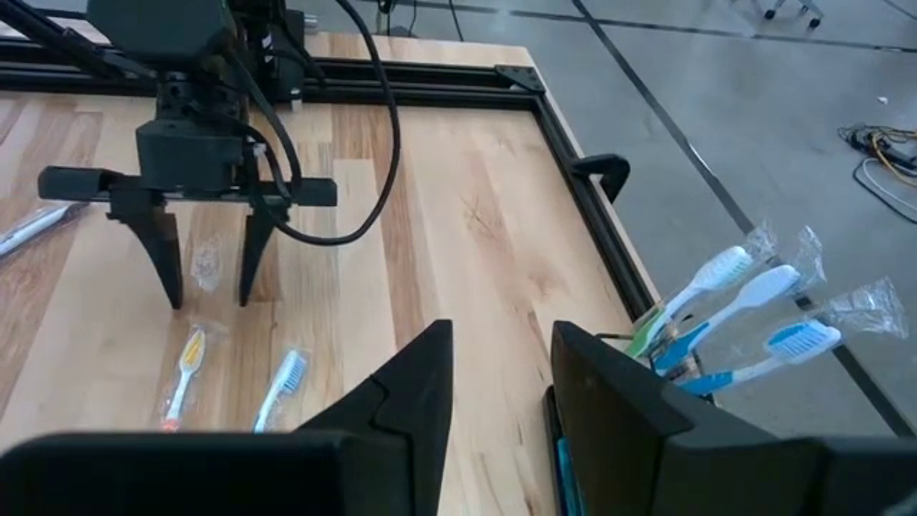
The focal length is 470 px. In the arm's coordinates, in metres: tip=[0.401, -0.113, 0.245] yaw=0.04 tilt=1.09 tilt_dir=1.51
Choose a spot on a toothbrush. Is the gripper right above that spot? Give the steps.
Toothbrush: at (771, 284)
Going straight down, the gripper lands: below the picture
Error right in the picture ≈ 0.171 m
Error up in the picture ≈ 0.094 m
Picture right, in the arm's axes = (cos(yaw), sin(yaw)) = (cos(0.04), sin(0.04)) = (0.999, 0.040)
Picture up, in the arm's axes = (-sin(yaw), cos(yaw)) = (-0.040, 0.999)
Move = error right · picture right + error up · picture up = 0.171 · (0.999, 0.040) + 0.094 · (-0.040, 0.999) = (0.167, 0.101) m
Goal = tip + move = (0.401, -0.113) + (0.167, 0.101) = (0.568, -0.012) m
Distance to move = √(0.167² + 0.101²) = 0.195 m
Lined up (within 0.02 m)? 0.195 ≥ 0.02, so no
